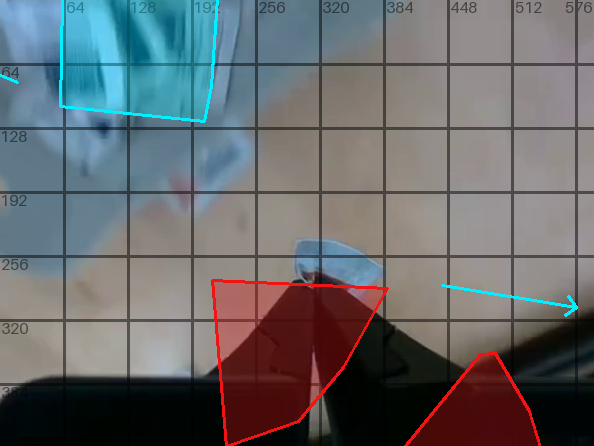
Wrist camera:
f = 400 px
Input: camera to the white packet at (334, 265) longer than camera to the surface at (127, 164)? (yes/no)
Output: no
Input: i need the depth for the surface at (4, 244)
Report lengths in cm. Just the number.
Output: 25.0
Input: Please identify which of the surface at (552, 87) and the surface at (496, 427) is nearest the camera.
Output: surface at (496, 427)
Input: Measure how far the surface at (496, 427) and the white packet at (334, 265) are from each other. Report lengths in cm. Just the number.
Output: 8.0
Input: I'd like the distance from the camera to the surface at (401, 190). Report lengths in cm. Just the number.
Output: 22.9
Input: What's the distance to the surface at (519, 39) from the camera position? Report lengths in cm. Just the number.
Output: 19.1
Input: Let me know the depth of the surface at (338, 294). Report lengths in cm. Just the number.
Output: 9.2
